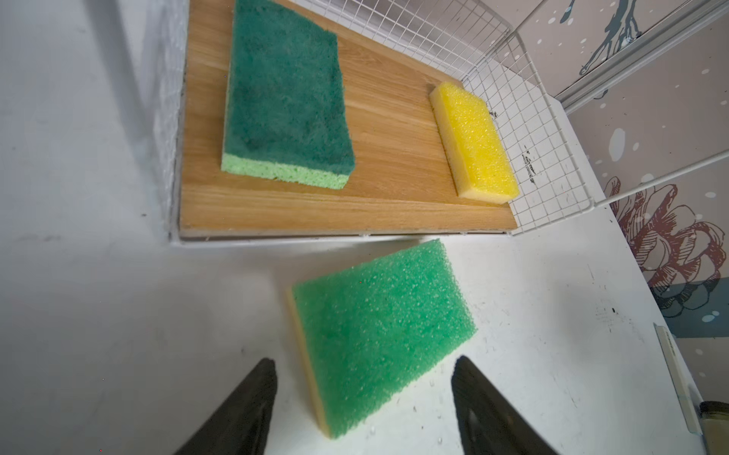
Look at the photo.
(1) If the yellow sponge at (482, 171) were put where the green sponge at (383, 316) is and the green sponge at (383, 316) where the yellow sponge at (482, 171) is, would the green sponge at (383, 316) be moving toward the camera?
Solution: no
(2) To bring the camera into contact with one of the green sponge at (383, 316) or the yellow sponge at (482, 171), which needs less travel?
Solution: the green sponge
